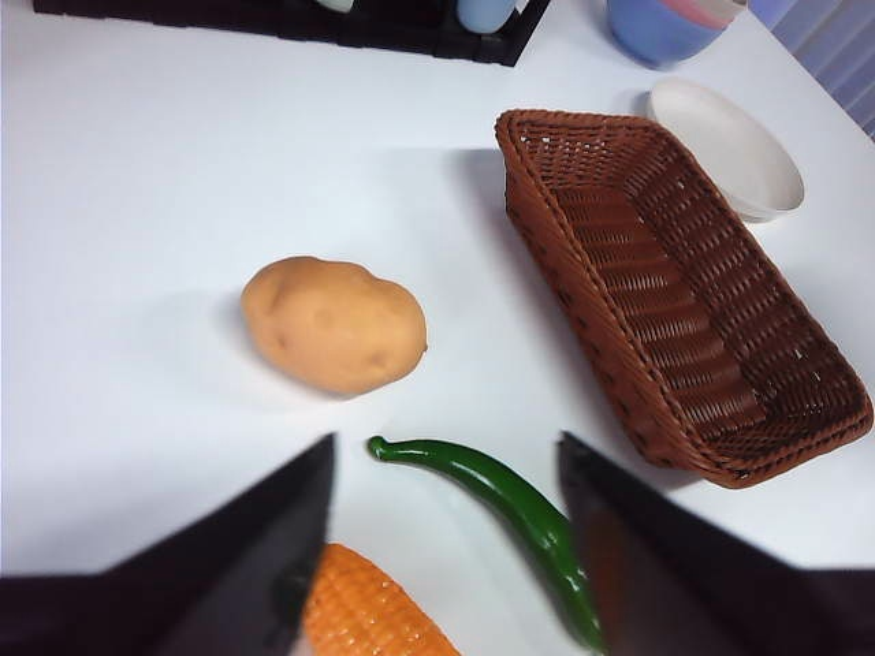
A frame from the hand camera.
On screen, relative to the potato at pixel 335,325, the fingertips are lower.
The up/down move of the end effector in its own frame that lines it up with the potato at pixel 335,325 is 3 cm down.
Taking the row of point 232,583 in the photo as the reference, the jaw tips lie above it.
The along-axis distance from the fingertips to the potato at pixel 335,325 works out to 15 cm.
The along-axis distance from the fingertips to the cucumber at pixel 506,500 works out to 15 cm.
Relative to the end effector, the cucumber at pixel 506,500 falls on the right.
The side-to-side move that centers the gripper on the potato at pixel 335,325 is 5 cm left.
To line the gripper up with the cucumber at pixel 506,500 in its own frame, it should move 3 cm right and 12 cm down.
